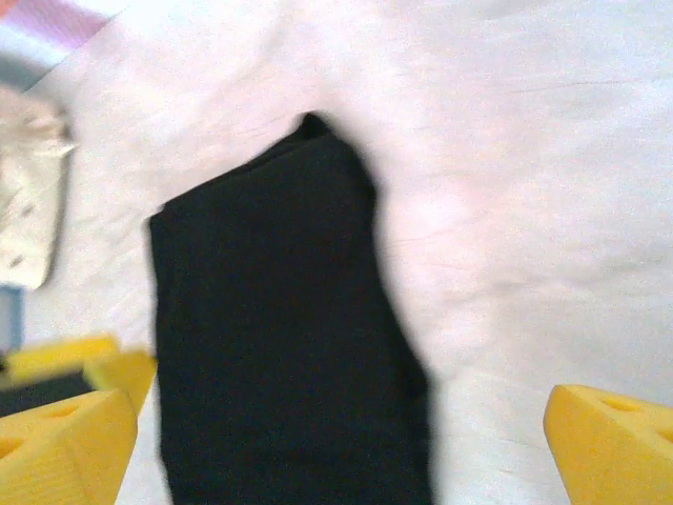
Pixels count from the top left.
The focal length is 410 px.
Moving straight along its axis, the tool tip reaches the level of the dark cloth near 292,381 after 15.5 cm.
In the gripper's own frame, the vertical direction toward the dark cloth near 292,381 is down.
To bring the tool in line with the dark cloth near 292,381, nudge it left.
